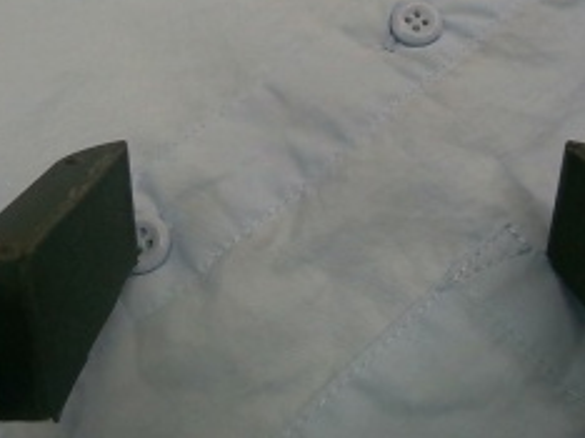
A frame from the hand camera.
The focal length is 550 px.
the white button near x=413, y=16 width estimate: 0.5 inches
